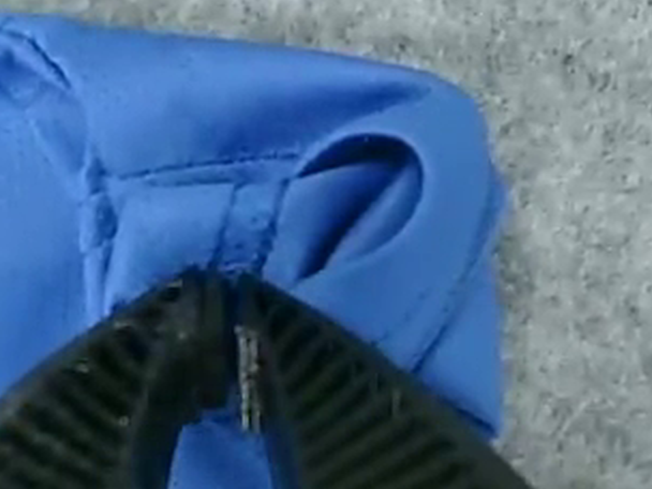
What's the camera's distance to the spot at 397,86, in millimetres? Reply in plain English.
It's roughly 132 mm from the lens.
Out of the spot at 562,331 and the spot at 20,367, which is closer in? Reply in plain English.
Closer: the spot at 20,367
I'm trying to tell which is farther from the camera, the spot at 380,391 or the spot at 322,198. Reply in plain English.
The spot at 322,198 is the more distant one.
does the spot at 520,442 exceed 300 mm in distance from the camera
no
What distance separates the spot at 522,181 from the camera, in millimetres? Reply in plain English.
Roughly 150 mm.
